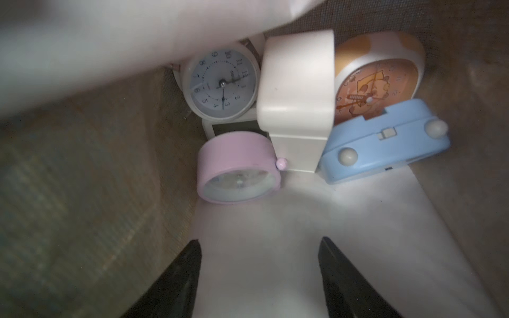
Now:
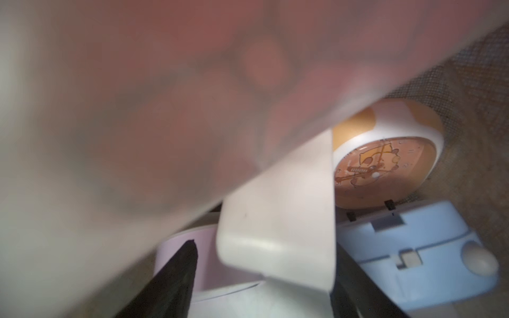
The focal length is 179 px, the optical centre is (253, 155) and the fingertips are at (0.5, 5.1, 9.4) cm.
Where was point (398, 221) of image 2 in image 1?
[383, 112]
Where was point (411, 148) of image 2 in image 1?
[399, 75]
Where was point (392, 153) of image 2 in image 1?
[383, 81]
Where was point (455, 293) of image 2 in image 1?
[417, 151]
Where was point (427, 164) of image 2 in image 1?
[411, 89]
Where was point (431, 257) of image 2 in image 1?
[403, 130]
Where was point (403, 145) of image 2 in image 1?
[393, 72]
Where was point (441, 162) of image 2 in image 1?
[424, 88]
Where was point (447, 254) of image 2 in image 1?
[415, 127]
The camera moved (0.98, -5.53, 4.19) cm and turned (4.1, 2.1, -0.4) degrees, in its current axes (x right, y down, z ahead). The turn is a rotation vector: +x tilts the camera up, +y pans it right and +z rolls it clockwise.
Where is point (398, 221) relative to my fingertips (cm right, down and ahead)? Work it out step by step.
Same point in image 1: (383, 112)
Lens distortion: small, but non-square pixels can throw off triangulation
Estimated depth ≈ 9.9 cm
Right of the camera ≈ 8.1 cm
Down from the camera ≈ 3.4 cm
From the fingertips = (right, down, depth) − fingertips = (8.1, 3.4, 9.9) − (0.5, 5.1, 9.4) = (7.6, -1.7, 0.5) cm
Would closing now pinch that exact spot? no
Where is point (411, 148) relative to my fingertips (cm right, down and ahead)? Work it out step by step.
Same point in image 1: (399, 75)
Lens distortion: small, but non-square pixels can throw off triangulation
Estimated depth ≈ 13.5 cm
Right of the camera = (x − centre x) × depth / focal length = (411 − 253) × 13.5 / 179 = 11.9 cm
Down from the camera = (y − centre y) × depth / focal length = (148 − 155) × 13.5 / 179 = -0.5 cm
From the fingertips = (right, down, depth) − fingertips = (11.9, -0.5, 13.5) − (0.5, 5.1, 9.4) = (11.4, -5.6, 4.1) cm
Would closing now pinch that exact spot? no
